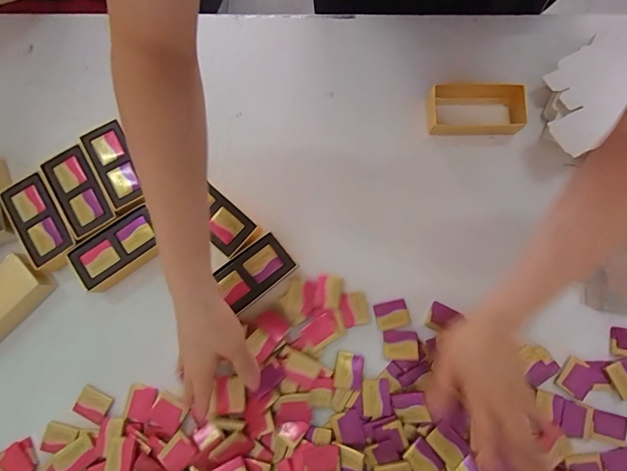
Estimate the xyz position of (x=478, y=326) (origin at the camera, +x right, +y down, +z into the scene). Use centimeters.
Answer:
(16.8, 9.2, 35.3)

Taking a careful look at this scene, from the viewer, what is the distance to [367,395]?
0.401m

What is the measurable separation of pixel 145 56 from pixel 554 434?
0.550 meters

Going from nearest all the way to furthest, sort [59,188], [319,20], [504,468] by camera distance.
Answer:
[504,468]
[59,188]
[319,20]

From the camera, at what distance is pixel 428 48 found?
0.503 metres

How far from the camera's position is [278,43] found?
50.3cm

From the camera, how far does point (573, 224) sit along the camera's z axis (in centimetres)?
32.2

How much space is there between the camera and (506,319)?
0.340 meters

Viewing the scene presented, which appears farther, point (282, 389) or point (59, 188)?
point (59, 188)

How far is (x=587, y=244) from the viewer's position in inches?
12.24

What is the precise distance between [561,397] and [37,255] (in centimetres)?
63.9

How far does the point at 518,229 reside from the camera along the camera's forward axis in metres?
0.480

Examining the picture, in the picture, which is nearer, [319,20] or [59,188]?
[59,188]

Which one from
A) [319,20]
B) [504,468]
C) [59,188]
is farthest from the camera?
[319,20]

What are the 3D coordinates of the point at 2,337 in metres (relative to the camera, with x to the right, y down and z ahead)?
(-0.382, 0.126, 0.429)

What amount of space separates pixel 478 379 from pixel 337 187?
0.960 ft

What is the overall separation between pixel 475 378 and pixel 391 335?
10.7 centimetres

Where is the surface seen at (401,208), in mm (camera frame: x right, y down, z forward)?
(128, -40, 508)

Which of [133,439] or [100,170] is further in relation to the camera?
[100,170]

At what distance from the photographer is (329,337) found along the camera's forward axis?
41.7 cm

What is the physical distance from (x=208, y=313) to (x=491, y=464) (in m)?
0.337

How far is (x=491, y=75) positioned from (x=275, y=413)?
529mm

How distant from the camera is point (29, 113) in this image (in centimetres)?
50.3
